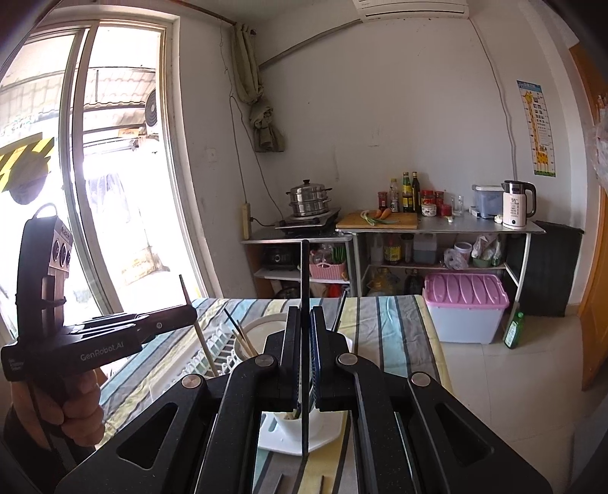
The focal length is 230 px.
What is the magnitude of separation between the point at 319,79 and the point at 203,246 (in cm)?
140.6

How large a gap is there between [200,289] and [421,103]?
1.871m

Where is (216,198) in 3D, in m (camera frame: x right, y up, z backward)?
(-0.512, 0.336, -1.310)

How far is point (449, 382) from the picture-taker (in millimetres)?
300

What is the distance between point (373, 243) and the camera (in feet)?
4.831

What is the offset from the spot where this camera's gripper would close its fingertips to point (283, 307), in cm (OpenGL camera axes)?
(-5.3, -10.6, -50.2)

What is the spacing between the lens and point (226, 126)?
129.9 centimetres

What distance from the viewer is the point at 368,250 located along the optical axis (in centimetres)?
148.0

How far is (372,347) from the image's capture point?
43.9 cm

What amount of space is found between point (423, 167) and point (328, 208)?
0.695 meters

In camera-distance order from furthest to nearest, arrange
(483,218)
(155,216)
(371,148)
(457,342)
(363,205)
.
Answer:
1. (155,216)
2. (363,205)
3. (371,148)
4. (457,342)
5. (483,218)

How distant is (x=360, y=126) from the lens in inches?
54.29

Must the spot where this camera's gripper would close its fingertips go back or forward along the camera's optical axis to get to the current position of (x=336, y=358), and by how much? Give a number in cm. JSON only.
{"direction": "back", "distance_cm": 4.9}

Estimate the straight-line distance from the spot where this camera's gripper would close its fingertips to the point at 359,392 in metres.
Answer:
0.070

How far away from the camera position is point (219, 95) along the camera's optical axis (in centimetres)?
119.7

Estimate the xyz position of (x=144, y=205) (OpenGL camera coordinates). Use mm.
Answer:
(-2091, 663, -2533)

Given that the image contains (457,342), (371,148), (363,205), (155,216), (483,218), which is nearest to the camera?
(483,218)

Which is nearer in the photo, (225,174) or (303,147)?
(225,174)

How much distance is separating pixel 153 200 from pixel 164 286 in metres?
1.163

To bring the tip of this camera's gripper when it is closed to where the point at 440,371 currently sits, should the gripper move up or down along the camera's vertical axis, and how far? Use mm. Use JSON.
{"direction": "down", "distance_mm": 172}

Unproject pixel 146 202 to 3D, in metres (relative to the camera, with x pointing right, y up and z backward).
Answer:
(-2.061, 0.695, -2.553)

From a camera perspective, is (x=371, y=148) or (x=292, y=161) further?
(x=292, y=161)

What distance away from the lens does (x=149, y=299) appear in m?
2.429

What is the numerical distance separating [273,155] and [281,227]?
27.65 inches

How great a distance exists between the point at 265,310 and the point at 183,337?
0.249m

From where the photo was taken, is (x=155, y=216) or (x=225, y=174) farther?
(x=155, y=216)

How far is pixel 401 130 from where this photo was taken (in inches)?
49.92
